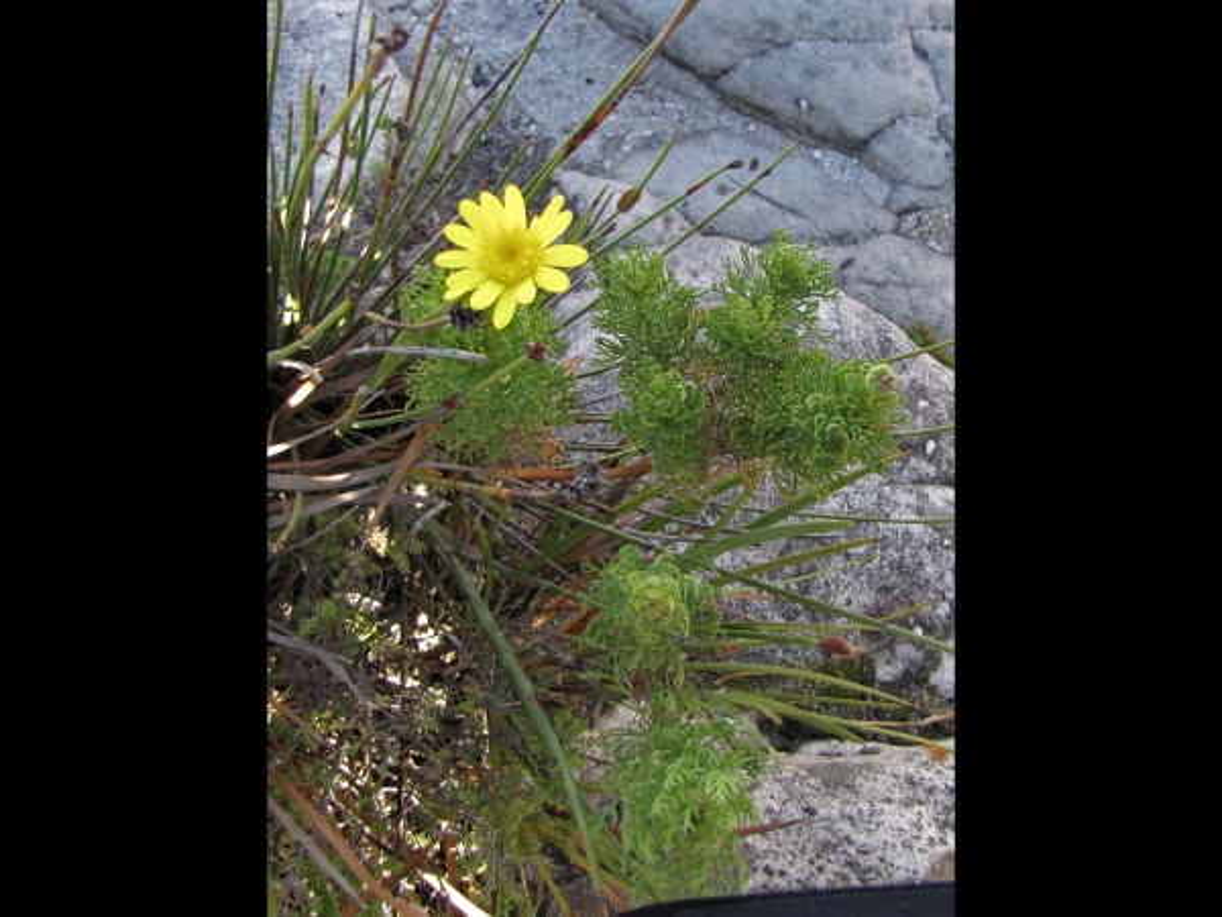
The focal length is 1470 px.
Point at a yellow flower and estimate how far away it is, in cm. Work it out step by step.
Pixel: (508, 253)
Opposite edges: (447, 278), (571, 221)
Size in pixels = sqrt((571 - 447)**2 + (278 - 221)**2) = 136 px
Real size ~ 4.4 cm
Distance = focal length * real size / size in pixels = 1470 * 4.4 / 136 = 47.6 cm
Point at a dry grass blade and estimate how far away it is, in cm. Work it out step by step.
Pixel: (400, 473)
Opposite edges: (361, 545), (434, 422)
Size in pixels = sqrt((434 - 361)**2 + (545 - 422)**2) = 143 px
Real size ~ 5.2 cm
Distance = focal length * real size / size in pixels = 1470 * 5.2 / 143 = 53.5 cm
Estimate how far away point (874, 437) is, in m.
0.485
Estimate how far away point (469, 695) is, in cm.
60.7
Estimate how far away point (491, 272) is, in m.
0.474
